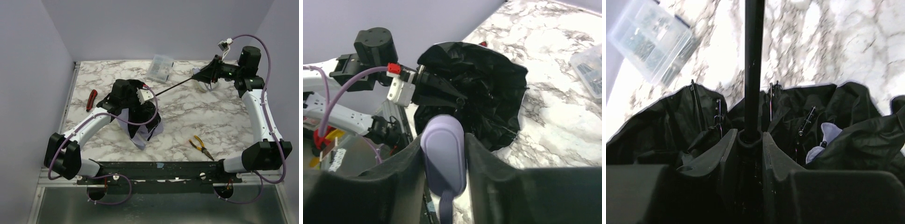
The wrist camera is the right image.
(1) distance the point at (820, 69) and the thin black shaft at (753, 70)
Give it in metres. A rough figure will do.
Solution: 0.23 metres
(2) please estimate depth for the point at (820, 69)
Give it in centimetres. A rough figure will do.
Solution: 29 centimetres
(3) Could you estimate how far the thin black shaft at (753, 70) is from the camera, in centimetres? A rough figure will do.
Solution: 10 centimetres
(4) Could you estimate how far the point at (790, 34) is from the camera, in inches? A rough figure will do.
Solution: 12 inches
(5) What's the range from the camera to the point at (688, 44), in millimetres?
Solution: 362 millimetres
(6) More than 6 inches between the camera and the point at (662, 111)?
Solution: yes
